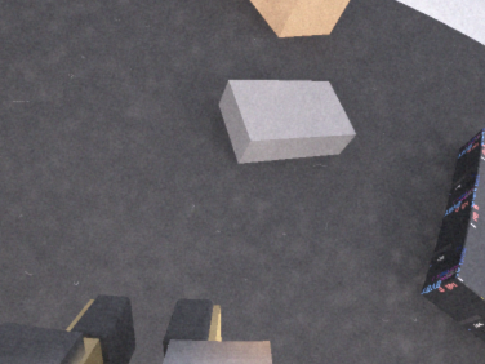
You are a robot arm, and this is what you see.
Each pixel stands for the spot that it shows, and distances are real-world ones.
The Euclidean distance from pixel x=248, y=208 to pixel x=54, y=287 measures eleven centimetres.
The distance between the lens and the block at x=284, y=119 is twenty-three centimetres.
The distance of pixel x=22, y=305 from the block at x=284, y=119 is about seventeen centimetres.
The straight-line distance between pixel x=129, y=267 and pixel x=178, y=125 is nine centimetres.
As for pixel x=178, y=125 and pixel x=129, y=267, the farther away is pixel x=178, y=125.
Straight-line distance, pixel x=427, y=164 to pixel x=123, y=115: twenty-three centimetres.
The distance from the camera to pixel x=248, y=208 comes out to twenty-two centimetres.
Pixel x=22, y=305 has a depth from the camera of sixteen centimetres.
